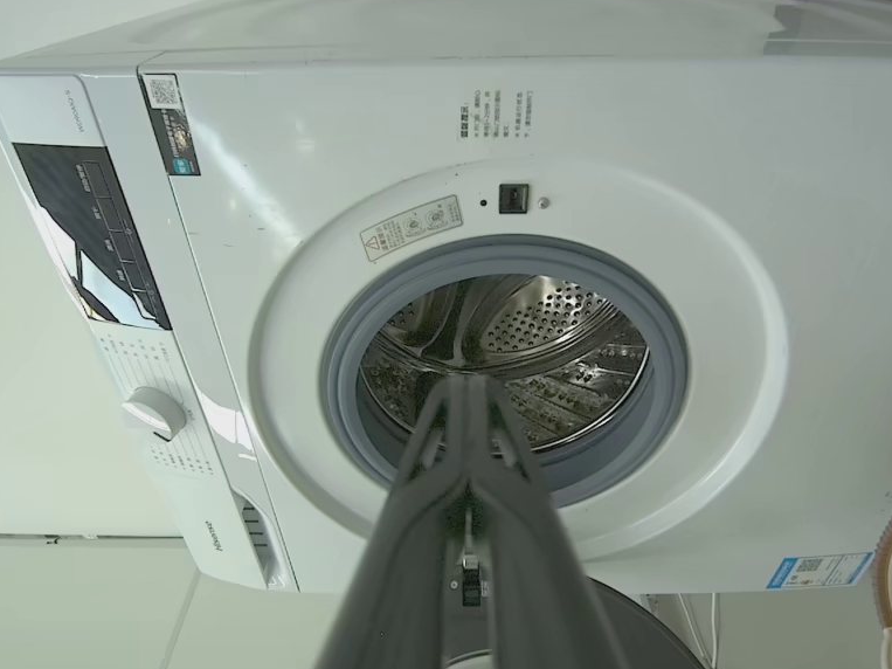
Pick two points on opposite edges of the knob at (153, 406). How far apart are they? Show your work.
Real span ≈ 5.2 cm
Opposite edges: (133, 392), (181, 427)
Span in the image = √((181 - 133)² + (427 - 392)²) = 59 px
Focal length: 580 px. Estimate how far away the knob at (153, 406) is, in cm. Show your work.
Distance = focal length · real span / span in the image = 580 · 5.2 / 59 = 51.1 cm
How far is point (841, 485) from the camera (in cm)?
59.7
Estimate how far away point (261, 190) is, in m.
0.403
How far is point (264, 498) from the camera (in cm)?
60.8
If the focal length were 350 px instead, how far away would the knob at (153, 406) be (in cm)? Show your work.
Distance = focal length · real span / span in the image = 350 · 5.2 / 59 = 30.8 cm
